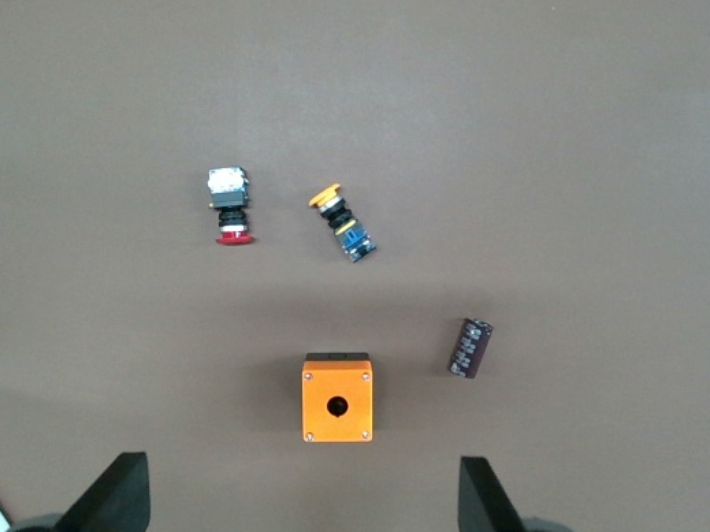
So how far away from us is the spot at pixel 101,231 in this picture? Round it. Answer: around 57 cm
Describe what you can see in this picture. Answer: Two push-button-style parts, one with a red cap and one with a yellow cap, lie on a plain surface with an orange box that has a round hole and a small dark block with pale markings, while dark gripper fingers show at the bottom edge.
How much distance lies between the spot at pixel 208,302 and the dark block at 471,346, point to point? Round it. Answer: around 29 cm
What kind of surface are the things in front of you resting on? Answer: A plain grey-brown surface
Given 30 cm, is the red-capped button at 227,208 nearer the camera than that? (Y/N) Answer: N
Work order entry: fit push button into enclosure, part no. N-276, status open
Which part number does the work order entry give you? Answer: N-276
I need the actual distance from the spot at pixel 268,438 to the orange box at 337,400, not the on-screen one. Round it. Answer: around 12 cm
